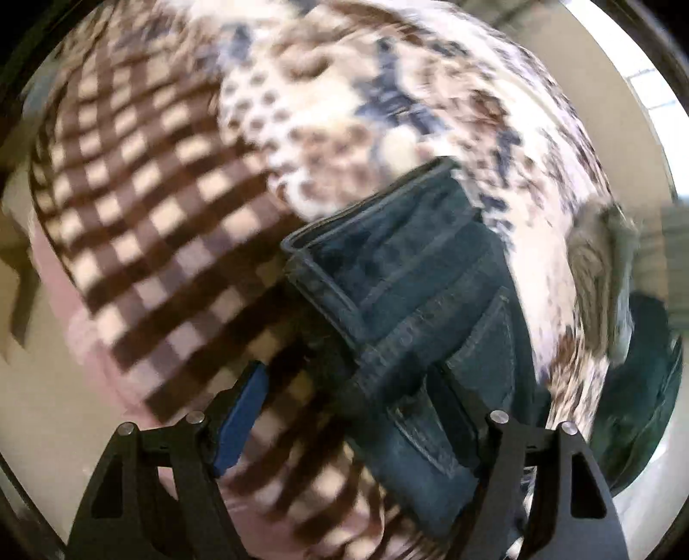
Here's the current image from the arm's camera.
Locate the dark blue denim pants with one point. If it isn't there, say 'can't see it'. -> (413, 301)
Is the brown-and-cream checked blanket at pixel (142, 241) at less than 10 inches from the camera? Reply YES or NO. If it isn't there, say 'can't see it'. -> YES
